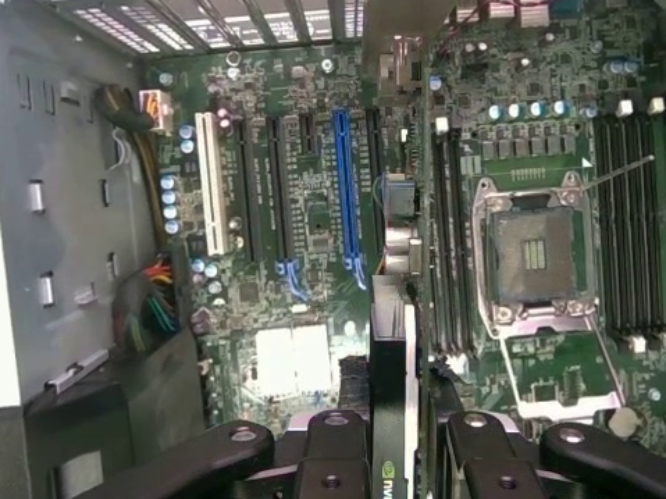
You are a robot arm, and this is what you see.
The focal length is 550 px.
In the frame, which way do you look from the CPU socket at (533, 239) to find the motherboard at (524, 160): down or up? up
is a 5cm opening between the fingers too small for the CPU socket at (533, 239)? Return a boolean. True
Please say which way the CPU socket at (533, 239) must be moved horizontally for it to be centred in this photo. left
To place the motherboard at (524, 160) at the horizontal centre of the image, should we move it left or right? left
